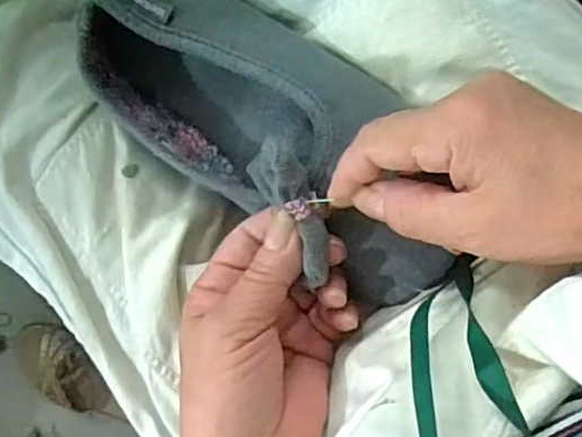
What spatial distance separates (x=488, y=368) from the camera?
227mm

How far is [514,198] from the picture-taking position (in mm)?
243

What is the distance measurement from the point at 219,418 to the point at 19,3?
0.248 meters

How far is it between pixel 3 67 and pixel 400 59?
8.35 inches

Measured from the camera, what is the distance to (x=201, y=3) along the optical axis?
354 mm

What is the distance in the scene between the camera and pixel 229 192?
1.135ft

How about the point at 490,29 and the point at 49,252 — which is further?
the point at 49,252

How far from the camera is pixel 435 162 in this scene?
25.7 centimetres

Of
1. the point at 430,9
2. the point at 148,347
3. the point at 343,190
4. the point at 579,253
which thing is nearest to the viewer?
the point at 579,253

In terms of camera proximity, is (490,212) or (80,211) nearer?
(490,212)

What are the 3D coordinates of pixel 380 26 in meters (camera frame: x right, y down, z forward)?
(0.045, -0.097, 0.333)

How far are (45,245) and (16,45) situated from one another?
110 millimetres

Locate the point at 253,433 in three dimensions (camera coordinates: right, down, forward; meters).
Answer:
(-0.016, 0.091, 0.283)

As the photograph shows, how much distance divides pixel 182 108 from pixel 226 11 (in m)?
0.060

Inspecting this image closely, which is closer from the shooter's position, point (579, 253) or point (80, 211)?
point (579, 253)

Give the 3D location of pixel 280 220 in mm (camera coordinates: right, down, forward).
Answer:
(-5, 1, 302)

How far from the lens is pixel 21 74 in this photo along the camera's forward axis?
0.365 m

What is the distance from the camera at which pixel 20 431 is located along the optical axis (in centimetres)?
86.6

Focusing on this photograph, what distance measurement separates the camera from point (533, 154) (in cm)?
24.0

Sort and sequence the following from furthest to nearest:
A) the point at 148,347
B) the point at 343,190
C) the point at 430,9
the point at 148,347 → the point at 430,9 → the point at 343,190

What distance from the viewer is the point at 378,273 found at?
0.324m

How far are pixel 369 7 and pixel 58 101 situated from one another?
0.586 feet

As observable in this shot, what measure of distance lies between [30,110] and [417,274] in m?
0.227
